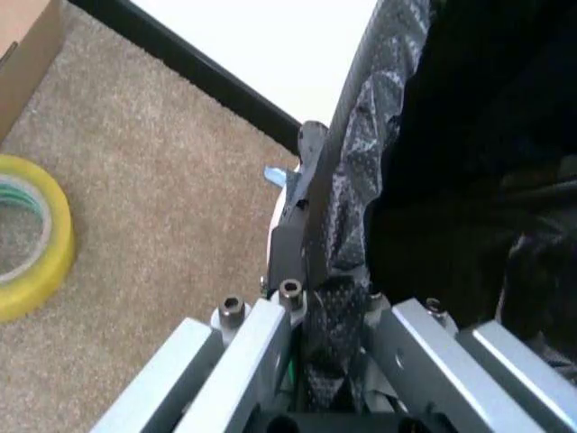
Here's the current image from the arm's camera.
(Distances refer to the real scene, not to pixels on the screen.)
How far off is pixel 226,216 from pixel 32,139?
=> 9.9 in.
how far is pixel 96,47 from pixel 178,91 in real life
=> 4.7 in.
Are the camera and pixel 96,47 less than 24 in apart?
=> Yes.
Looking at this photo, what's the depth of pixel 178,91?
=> 18.6 in.
